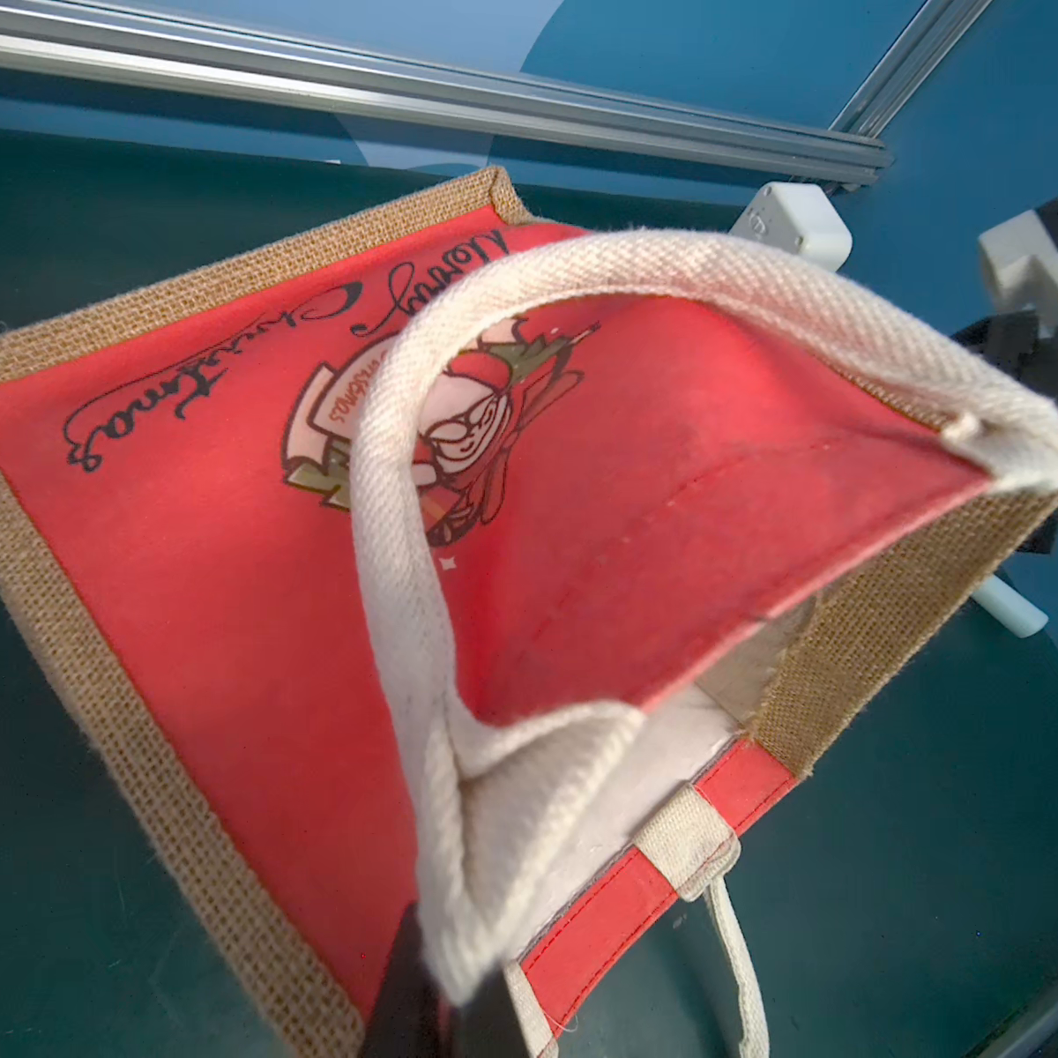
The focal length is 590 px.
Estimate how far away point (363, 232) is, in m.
0.213
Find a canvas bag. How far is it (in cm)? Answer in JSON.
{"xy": [671, 479], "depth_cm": 9.9}
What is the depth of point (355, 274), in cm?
20.6
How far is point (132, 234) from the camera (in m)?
0.394
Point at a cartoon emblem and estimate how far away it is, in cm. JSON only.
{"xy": [506, 376], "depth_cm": 13.7}
